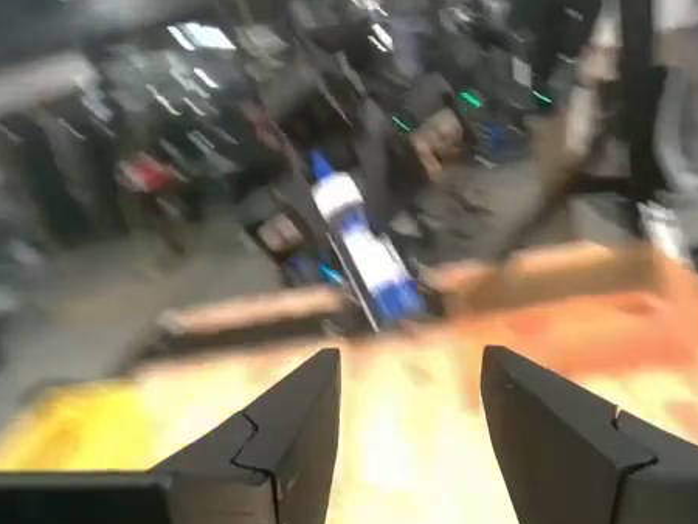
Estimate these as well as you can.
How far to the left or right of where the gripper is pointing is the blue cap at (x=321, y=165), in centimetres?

Left by 4.6 centimetres.

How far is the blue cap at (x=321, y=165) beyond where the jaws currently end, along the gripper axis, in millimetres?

266 millimetres.

